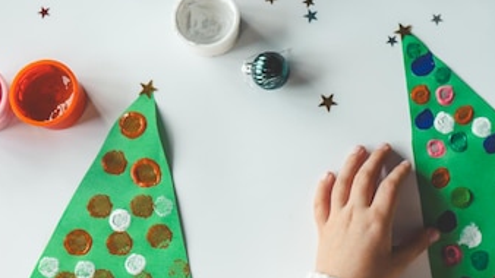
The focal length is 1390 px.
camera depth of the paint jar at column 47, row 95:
92.8 centimetres
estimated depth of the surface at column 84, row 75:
93.6 centimetres
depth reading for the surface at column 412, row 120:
93.6 centimetres
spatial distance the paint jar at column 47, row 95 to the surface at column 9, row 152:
4.6 centimetres
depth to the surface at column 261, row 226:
92.5 centimetres
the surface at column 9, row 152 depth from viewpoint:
93.1 centimetres
